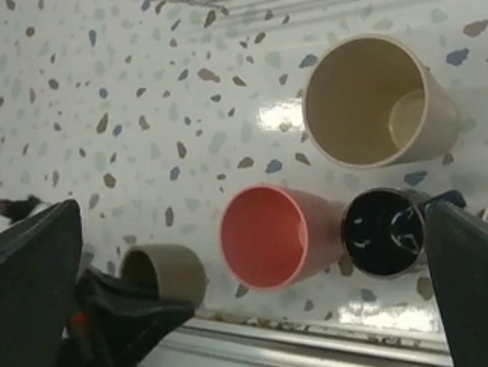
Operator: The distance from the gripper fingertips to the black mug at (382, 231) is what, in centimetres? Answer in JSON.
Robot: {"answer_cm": 29.1}
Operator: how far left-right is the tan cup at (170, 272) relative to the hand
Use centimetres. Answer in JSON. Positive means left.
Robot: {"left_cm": 6.7}
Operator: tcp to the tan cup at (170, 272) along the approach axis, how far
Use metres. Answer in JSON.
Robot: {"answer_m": 0.140}
